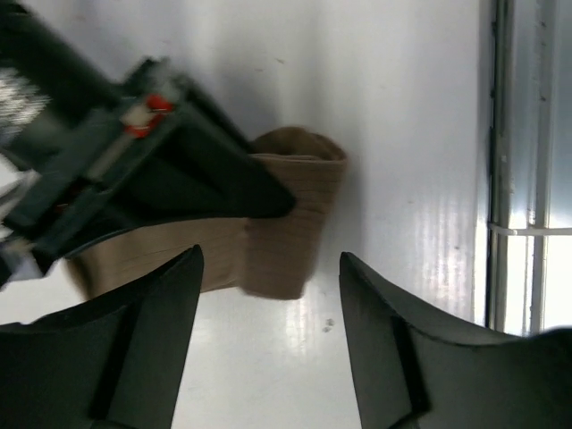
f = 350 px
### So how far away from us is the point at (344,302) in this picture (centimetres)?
Around 13.9 centimetres.

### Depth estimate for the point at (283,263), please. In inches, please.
It's roughly 7.3 inches from the lens.

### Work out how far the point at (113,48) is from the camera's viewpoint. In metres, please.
It's about 0.234 metres away.

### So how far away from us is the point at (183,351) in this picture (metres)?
Around 0.124 metres.

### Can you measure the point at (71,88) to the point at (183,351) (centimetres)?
The distance is about 11.0 centimetres.

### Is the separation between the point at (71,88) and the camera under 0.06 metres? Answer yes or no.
no

